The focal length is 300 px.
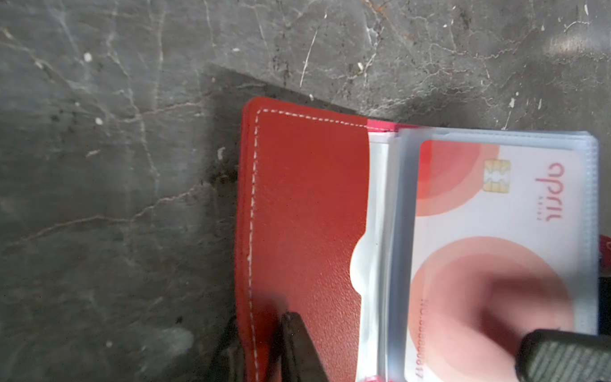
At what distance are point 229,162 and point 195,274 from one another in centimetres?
3.3

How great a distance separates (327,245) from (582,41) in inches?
10.73

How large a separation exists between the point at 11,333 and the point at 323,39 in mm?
119

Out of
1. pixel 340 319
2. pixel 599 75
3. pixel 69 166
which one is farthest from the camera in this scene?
pixel 599 75

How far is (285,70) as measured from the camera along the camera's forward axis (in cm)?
9.9

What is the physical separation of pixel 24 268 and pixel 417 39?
15.9 centimetres

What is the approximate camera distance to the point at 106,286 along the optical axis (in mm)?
73

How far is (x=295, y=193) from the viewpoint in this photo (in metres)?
0.097

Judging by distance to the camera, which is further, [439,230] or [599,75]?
[599,75]

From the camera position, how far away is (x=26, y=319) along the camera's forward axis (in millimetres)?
64

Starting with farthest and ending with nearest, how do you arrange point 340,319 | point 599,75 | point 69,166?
1. point 599,75
2. point 340,319
3. point 69,166

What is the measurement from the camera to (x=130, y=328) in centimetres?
7.8

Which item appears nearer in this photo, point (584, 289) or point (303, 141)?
point (303, 141)

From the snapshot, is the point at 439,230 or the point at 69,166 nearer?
the point at 69,166

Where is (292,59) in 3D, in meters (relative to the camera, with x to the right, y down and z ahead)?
(-0.005, -0.042, 0.100)

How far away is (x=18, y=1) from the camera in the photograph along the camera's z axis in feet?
0.183

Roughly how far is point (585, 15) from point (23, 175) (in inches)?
13.96

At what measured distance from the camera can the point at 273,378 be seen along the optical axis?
3.72 inches

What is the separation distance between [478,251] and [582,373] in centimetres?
3.8

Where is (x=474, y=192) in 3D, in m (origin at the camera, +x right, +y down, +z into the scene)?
(0.061, 0.000, 0.122)

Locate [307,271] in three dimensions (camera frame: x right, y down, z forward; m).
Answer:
(0.000, 0.025, 0.103)

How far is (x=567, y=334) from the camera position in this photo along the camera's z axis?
0.106 metres

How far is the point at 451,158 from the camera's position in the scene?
12.2cm
